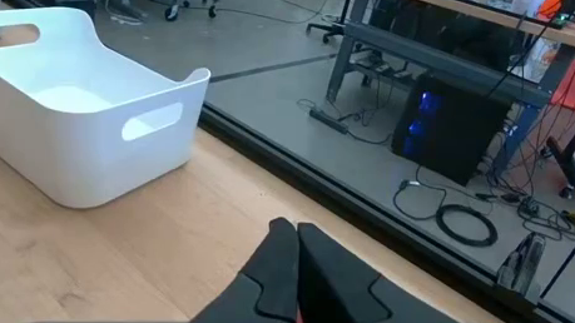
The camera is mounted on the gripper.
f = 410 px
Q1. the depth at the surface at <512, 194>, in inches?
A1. 89.2 in

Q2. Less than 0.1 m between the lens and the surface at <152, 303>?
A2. No

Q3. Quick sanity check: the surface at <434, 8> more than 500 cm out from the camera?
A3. No

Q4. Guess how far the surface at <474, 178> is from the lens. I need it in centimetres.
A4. 231.0 cm

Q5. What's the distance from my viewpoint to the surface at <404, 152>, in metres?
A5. 2.388 m

